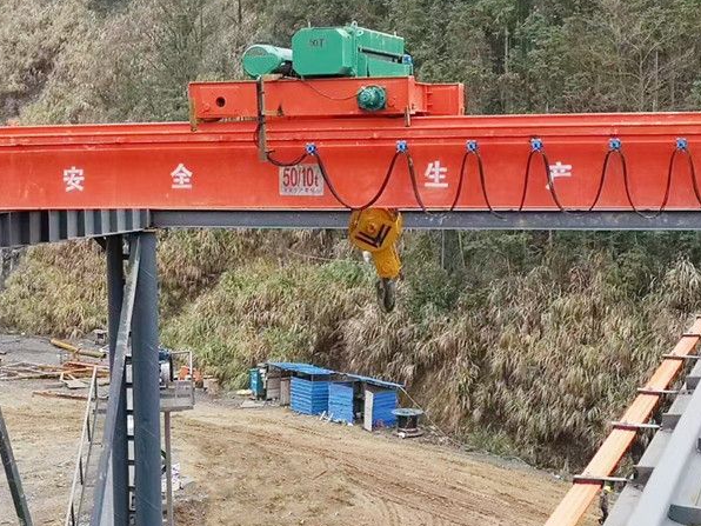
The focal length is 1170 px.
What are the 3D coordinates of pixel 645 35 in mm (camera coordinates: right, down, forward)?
(7016, -5404, 27900)

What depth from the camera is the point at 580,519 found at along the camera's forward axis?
11.2 feet

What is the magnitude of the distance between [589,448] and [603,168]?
15469 mm

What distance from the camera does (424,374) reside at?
27570mm

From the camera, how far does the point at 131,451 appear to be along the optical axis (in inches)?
563

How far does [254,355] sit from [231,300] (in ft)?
8.79

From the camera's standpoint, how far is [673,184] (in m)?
10.1

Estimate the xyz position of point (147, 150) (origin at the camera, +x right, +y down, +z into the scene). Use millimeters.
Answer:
(-1937, -1078, 11183)

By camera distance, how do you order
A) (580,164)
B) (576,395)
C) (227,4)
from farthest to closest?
(227,4) > (576,395) > (580,164)

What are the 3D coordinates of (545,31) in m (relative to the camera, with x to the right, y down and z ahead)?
(4.87, -5.80, 29.34)

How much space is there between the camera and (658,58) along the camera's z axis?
27.9 metres

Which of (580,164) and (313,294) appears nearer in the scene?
(580,164)

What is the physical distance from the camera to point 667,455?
312cm

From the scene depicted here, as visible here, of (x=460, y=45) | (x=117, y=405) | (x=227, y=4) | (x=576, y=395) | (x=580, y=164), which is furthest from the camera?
(x=227, y=4)

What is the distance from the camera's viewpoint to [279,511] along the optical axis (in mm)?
21728

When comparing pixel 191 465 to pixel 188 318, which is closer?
pixel 191 465

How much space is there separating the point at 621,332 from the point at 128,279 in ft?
47.0

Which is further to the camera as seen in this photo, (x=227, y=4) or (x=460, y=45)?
(x=227, y=4)

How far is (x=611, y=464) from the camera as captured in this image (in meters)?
3.71

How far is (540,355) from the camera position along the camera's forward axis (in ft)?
84.4

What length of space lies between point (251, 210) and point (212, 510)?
12083 mm

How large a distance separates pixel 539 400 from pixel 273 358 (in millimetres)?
7789

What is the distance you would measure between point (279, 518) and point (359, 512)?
1.47 metres
